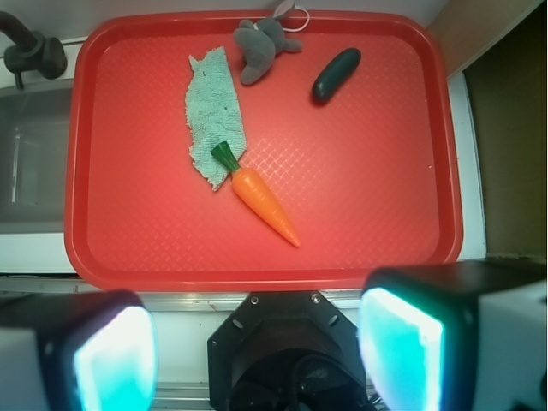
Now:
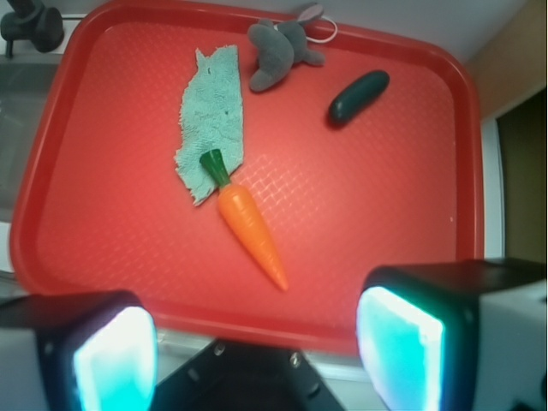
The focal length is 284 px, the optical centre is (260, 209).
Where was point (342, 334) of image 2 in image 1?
[350, 274]
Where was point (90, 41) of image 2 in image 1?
[94, 63]
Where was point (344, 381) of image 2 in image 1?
[356, 308]
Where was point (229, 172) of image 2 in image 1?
[237, 158]
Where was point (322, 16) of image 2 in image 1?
[294, 7]
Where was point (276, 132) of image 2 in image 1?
[270, 117]
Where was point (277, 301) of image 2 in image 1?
[294, 257]
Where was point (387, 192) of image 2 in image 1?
[372, 153]
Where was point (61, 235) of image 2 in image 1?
[108, 234]
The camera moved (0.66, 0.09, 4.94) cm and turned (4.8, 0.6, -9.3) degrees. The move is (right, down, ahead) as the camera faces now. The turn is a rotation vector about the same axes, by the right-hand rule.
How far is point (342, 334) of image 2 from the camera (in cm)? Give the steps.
Match in image 1: (350, 274)
Lens distortion: small
Corrected for the turn = (350, 274) rotated by (-4.8, -0.6, 9.3) degrees = (335, 313)
Disparity in y = 313 - 334 = -21 px
Pixels from centre = 313 - 209 = 104 px
Depth = (focal length * move down - pixels from centre * move ahead) / disparity = (284 * 0.09 - 104 * 4.94) / (-21) = (25.56 - 513.76) / (-21) = -488.2 / (-21) = 23.2 cm
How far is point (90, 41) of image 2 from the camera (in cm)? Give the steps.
Match in image 1: (94, 63)
Lens distortion: too large to triangulate
Depth by eye: about 26.3 cm
